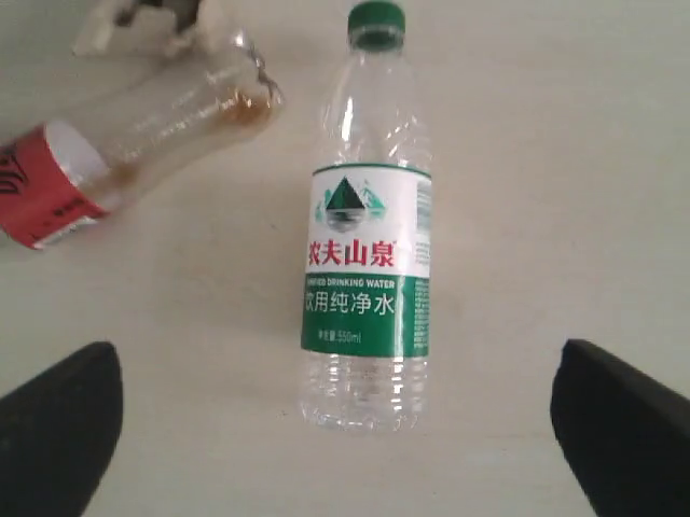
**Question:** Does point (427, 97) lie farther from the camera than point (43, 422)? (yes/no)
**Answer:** Yes.

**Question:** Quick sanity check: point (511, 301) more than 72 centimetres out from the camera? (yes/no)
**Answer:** No.

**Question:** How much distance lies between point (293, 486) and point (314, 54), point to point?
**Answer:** 26.1 centimetres.

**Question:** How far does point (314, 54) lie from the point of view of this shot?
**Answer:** 34.5 centimetres.

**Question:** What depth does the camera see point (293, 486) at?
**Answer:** 29.5 centimetres.

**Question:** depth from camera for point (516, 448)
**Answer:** 28.5 centimetres.

